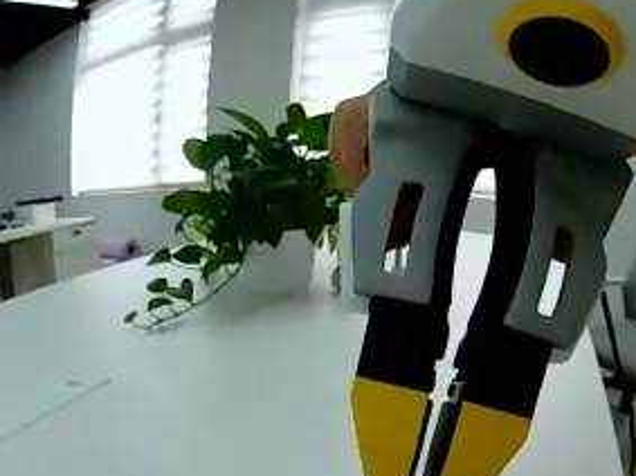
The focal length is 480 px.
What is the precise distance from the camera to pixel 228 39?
2.854 meters

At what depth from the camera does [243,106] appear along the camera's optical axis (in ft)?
9.299

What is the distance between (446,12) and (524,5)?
0.053 ft

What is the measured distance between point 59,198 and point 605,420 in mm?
3943

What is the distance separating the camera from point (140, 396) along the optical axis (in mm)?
483

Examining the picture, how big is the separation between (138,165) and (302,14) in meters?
1.662

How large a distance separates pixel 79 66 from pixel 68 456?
13.864 feet

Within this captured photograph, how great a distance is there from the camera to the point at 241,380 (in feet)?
1.708

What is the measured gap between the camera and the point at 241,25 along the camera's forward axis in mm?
2799

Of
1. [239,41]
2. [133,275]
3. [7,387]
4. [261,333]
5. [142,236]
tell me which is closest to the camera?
[7,387]

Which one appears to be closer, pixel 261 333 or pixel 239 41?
pixel 261 333

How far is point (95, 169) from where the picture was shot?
12.032 feet

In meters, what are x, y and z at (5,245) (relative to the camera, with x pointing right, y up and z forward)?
(-2.356, 0.078, 3.010)

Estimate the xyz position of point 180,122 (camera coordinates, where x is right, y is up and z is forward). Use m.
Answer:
(-0.972, 0.840, 3.193)

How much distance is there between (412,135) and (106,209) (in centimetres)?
383.1

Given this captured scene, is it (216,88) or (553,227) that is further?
(216,88)

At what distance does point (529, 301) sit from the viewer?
5.15 inches

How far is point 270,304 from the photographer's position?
84.1cm

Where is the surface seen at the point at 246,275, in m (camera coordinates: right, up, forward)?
(-0.131, -0.064, 0.857)

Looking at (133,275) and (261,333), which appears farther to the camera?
(133,275)

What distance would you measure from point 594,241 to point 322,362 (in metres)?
0.473

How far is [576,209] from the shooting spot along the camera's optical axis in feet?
0.437

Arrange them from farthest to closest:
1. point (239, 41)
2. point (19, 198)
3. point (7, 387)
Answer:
point (19, 198)
point (239, 41)
point (7, 387)
